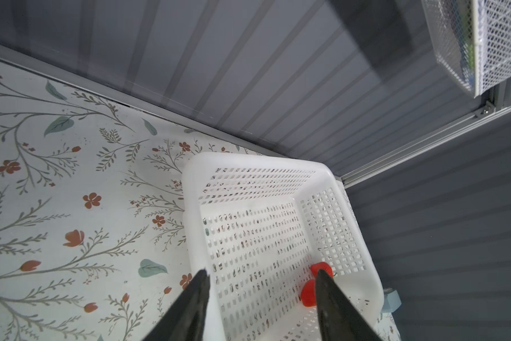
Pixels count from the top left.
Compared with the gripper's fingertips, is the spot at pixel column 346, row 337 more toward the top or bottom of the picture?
bottom

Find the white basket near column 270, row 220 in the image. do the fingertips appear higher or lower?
lower

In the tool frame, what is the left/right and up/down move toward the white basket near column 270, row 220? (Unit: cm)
2.1 cm right, then 17.0 cm down

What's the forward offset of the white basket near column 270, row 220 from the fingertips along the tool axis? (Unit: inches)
9.3 in

